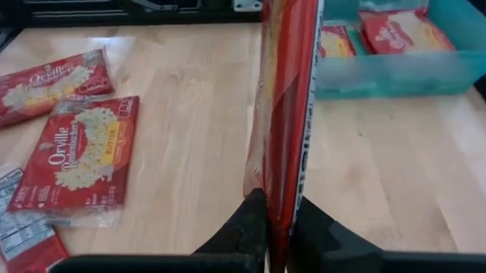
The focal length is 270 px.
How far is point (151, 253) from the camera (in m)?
0.240
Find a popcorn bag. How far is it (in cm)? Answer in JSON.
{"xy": [71, 188], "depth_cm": 26.9}
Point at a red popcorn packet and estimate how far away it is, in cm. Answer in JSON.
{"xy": [19, 95], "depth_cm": 36.0}
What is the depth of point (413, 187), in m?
0.269
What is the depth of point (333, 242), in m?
0.063
